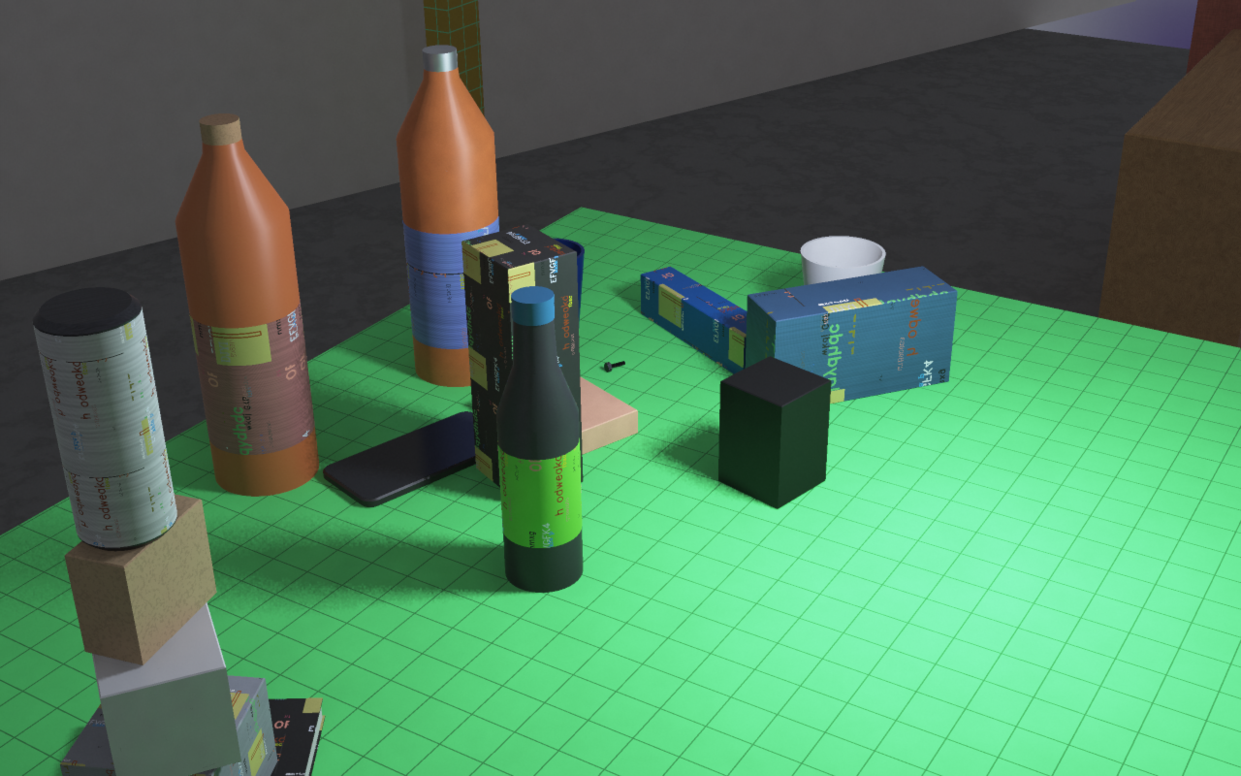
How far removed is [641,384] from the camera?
1.45 metres

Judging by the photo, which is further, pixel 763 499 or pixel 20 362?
pixel 20 362

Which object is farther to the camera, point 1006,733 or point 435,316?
point 435,316

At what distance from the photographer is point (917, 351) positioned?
1418 millimetres

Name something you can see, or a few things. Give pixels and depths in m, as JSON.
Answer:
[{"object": "bottle", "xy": [539, 455], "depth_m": 1.096}]

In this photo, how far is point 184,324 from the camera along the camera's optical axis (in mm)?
3444

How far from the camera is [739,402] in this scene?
1.24 m

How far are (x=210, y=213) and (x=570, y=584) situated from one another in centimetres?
39.4

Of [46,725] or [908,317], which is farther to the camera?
[908,317]

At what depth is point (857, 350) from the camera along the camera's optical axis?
139.4cm

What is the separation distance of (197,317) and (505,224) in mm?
2770

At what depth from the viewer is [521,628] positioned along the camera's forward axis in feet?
3.65

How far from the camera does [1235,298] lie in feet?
9.53

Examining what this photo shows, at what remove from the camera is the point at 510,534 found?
1139 millimetres

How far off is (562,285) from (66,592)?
44.3 cm

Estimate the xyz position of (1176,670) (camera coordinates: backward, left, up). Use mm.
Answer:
(-1059, -384, -195)

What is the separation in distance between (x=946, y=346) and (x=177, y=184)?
9.378ft

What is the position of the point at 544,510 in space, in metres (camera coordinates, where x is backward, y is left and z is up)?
(-1.117, 0.055, -0.089)
